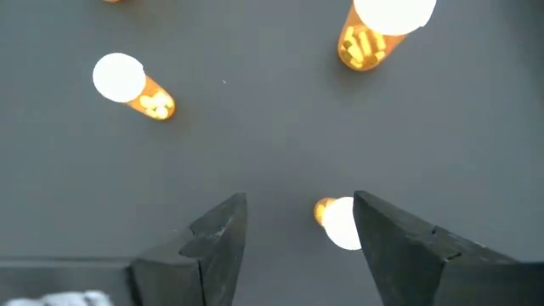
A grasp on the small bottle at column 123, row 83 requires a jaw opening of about 2 cm.
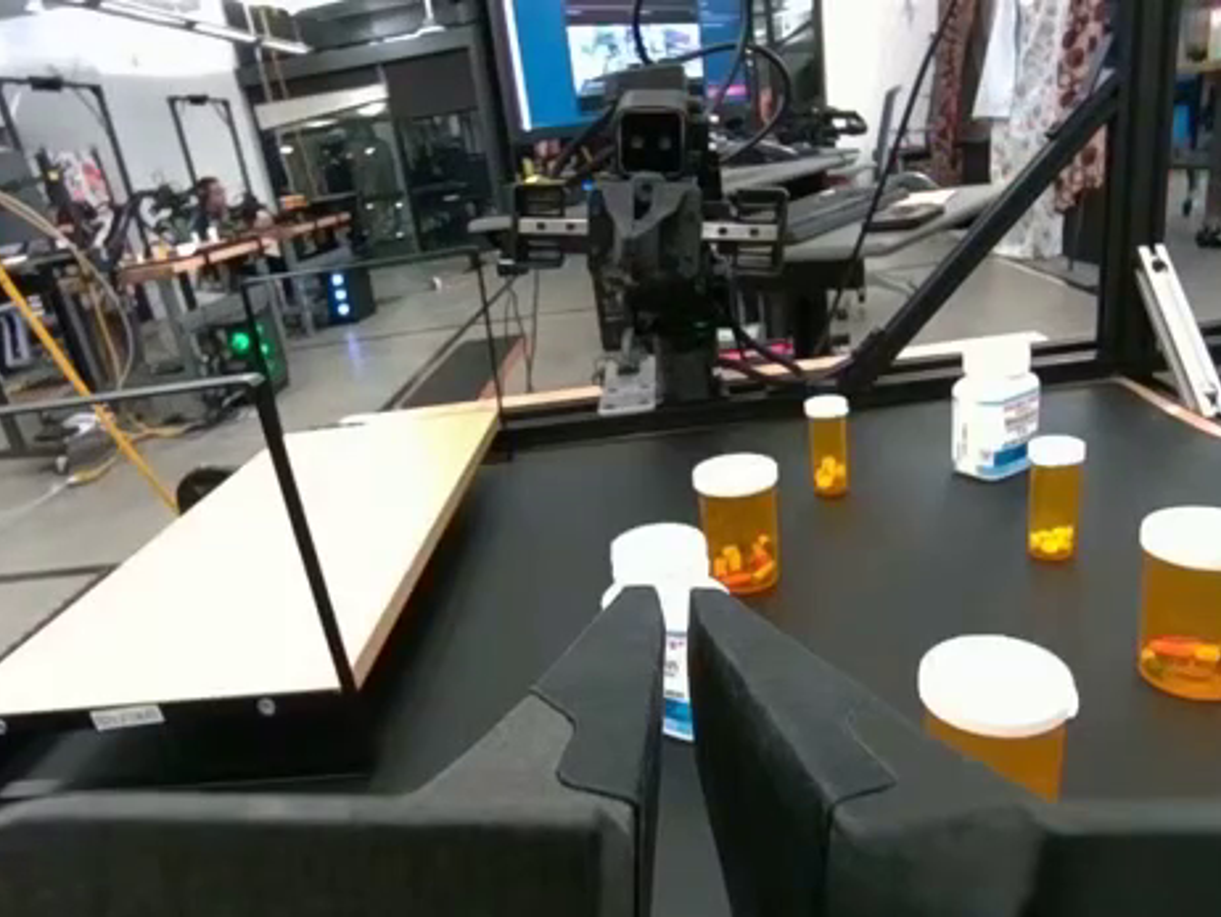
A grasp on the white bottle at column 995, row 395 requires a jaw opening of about 5 cm.
